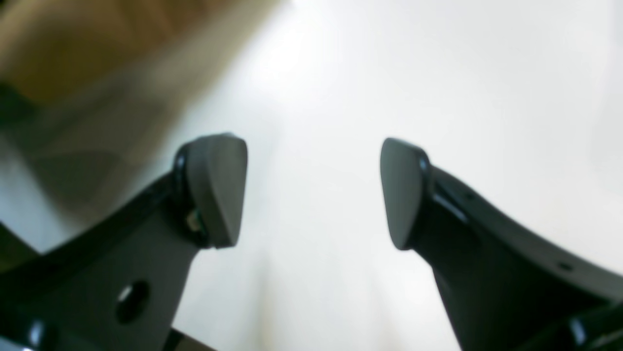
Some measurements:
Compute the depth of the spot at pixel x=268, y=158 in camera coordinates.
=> Approx. 17.8 cm
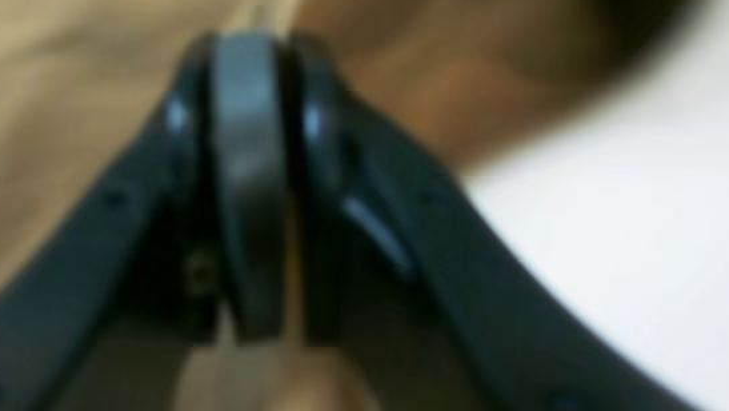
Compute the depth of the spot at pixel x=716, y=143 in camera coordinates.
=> Approx. 15.8 cm
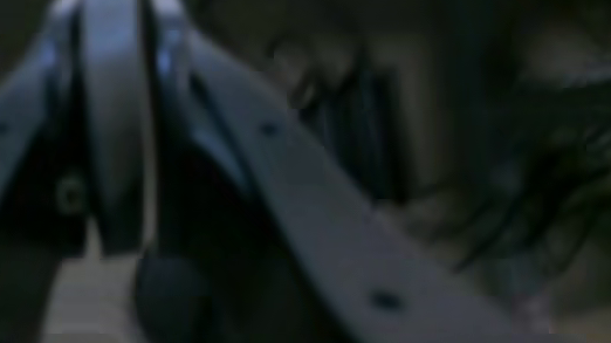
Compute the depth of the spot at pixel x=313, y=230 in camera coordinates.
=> Approx. 7.1 cm
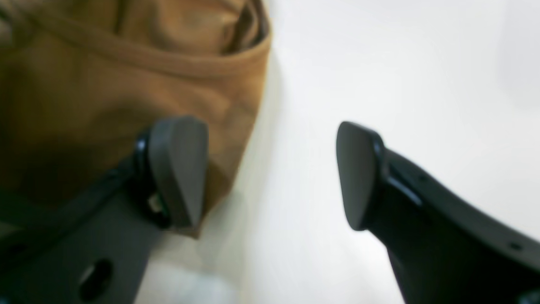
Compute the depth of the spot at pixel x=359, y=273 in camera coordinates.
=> Approx. 18.0 cm
